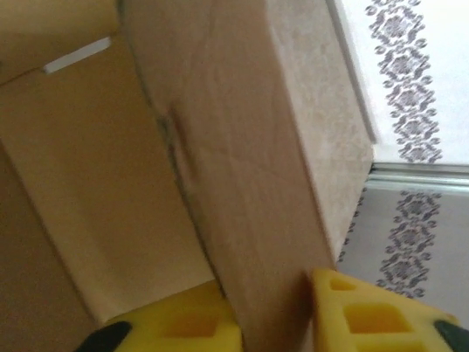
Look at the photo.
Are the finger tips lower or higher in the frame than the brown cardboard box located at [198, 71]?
lower

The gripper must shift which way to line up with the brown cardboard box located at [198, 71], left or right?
left

